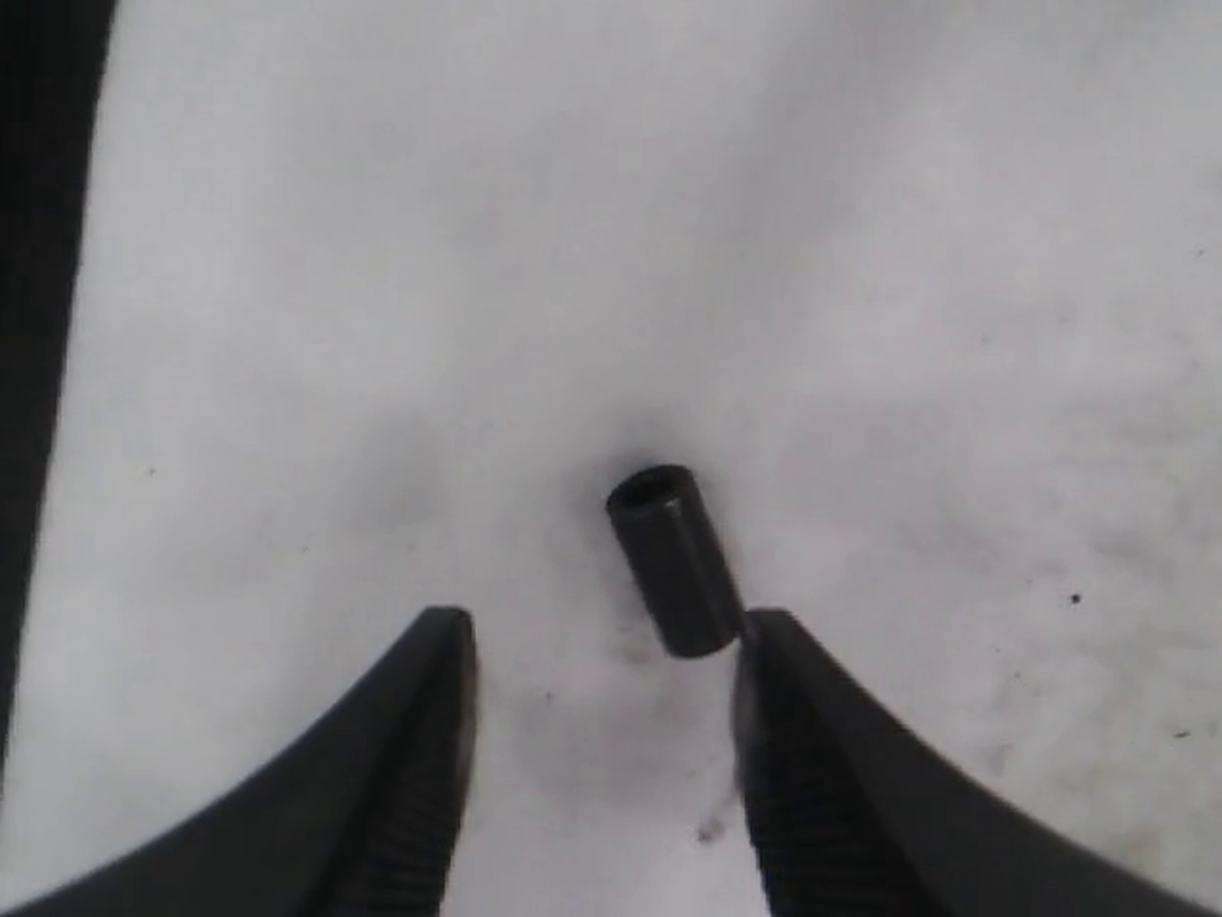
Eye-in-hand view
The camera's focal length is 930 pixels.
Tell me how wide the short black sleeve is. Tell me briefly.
I'd say 1.7 centimetres.
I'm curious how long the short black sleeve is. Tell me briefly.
close to 3.6 centimetres
